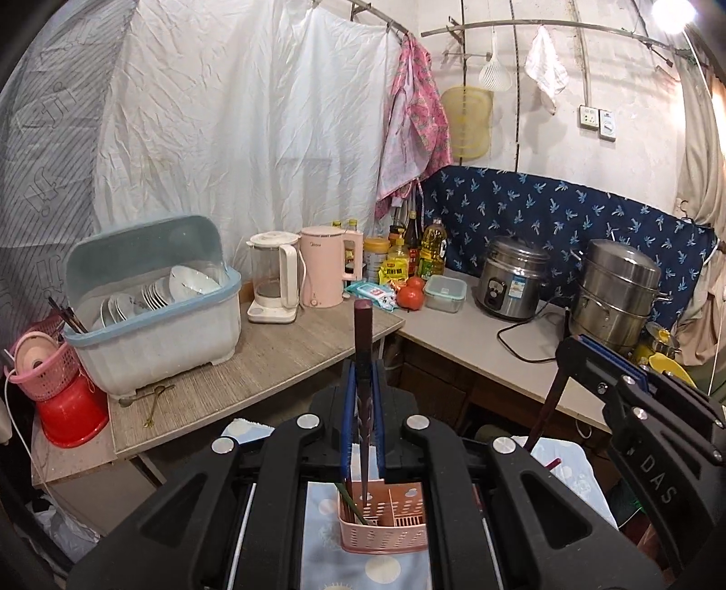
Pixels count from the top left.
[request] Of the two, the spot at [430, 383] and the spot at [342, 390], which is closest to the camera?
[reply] The spot at [342, 390].
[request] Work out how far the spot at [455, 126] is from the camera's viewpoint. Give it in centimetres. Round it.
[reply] 116 centimetres.
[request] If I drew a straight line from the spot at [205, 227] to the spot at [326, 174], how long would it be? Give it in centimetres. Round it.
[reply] 53 centimetres.
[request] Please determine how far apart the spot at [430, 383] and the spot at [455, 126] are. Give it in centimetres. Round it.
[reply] 119 centimetres.
